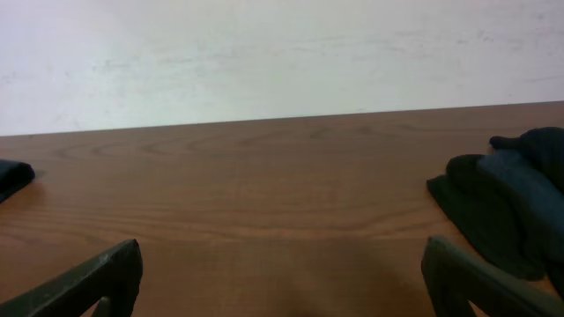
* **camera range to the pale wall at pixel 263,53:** 0.534 m
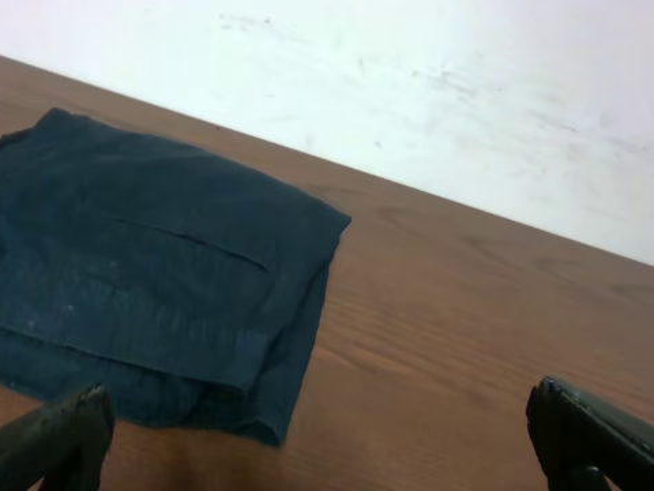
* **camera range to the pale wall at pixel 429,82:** 0.526 m
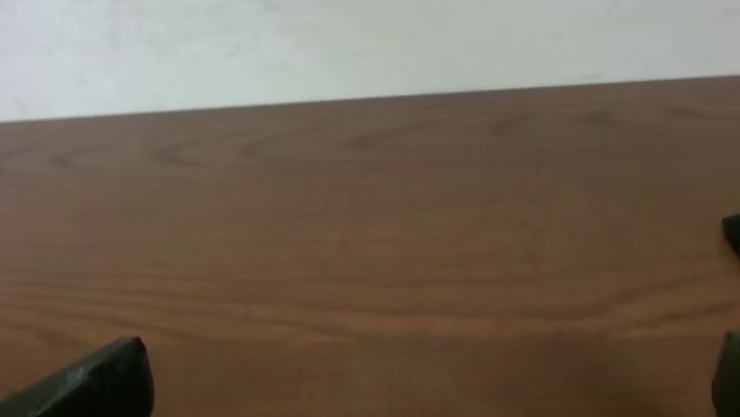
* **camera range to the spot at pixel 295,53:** 0.591 m
